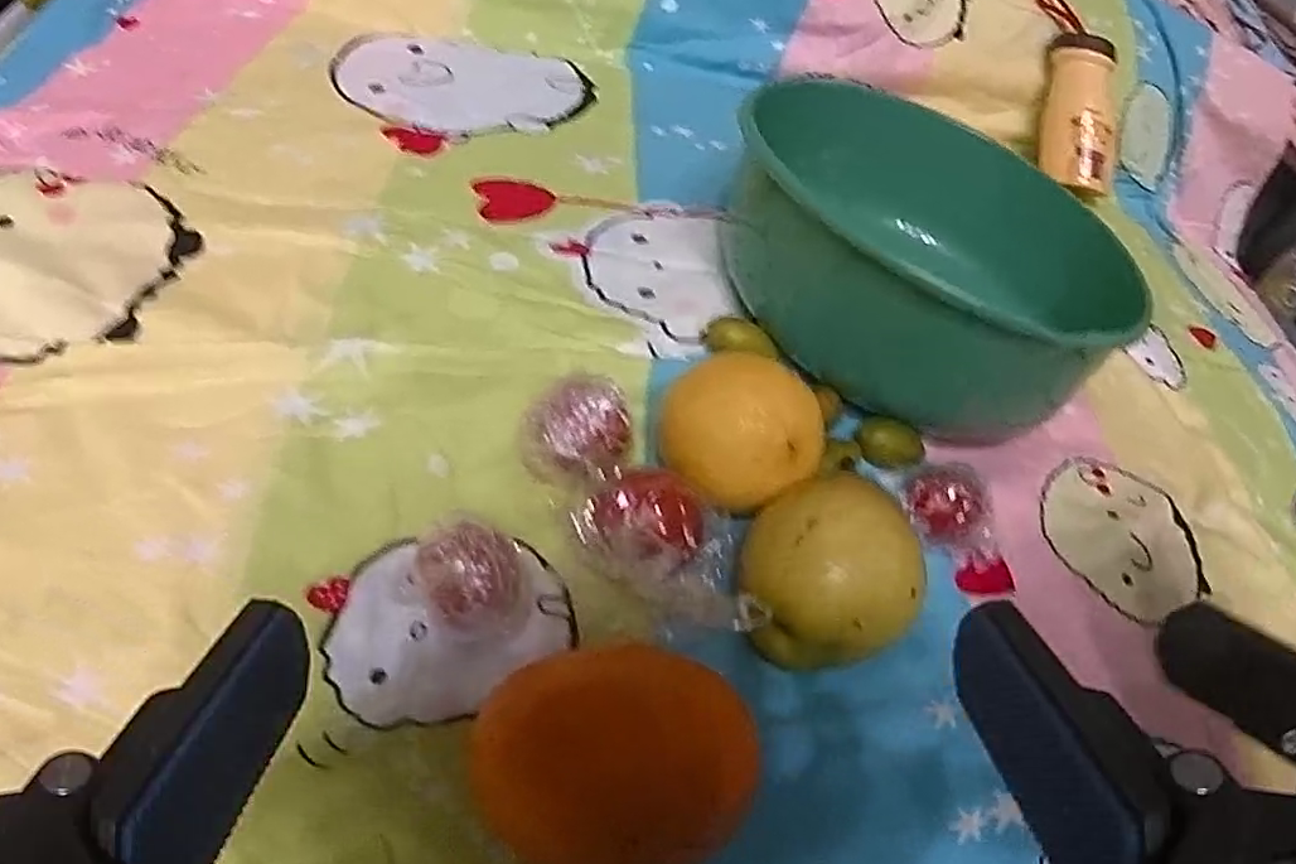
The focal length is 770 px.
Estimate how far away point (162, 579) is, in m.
0.19
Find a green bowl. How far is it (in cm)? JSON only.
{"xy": [851, 236], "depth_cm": 25.1}
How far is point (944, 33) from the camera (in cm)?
56.5
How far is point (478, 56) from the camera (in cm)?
48.4
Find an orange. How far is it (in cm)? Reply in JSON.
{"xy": [613, 761], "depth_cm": 14.2}
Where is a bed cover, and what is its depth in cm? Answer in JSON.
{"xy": [375, 140], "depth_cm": 37.7}
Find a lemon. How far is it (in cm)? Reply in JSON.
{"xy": [739, 424], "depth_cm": 23.1}
